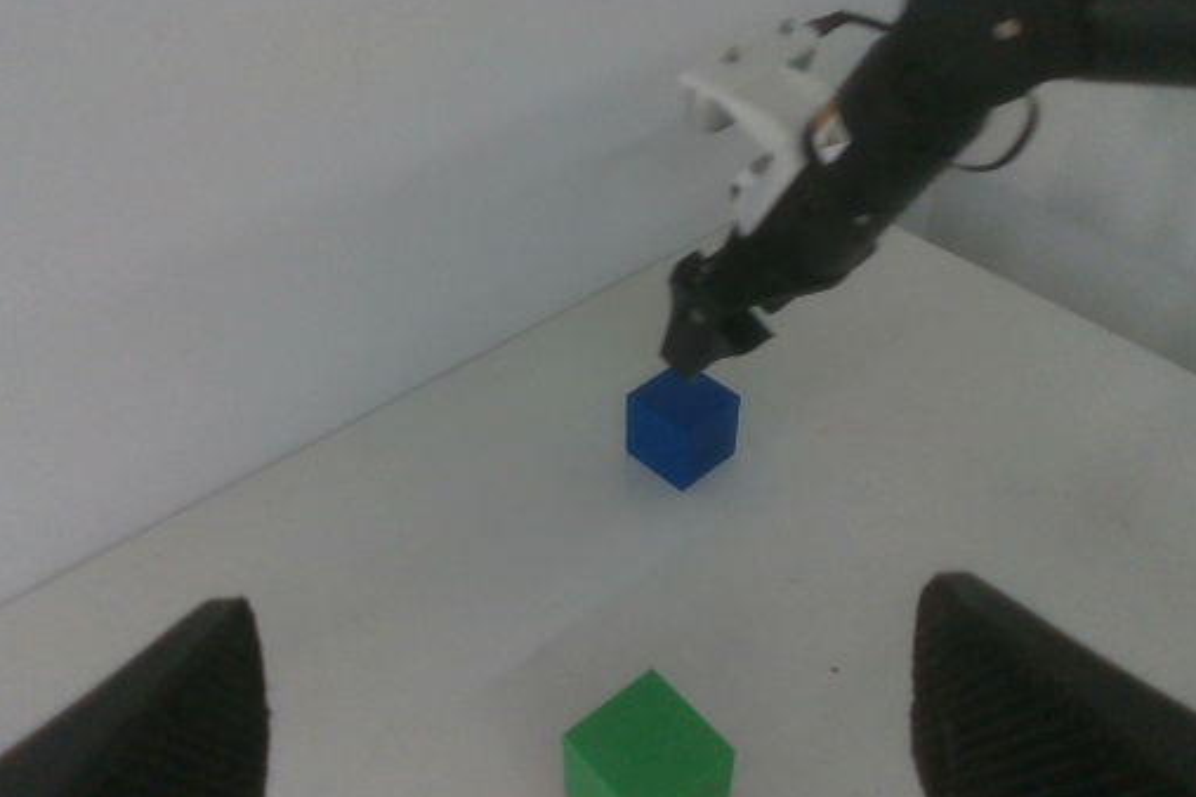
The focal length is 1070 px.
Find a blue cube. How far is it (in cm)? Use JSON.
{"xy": [682, 409], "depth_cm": 65.6}
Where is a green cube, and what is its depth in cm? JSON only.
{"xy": [645, 751], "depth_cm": 43.4}
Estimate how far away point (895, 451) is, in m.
0.697
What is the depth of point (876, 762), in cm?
53.5
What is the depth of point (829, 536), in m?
0.649
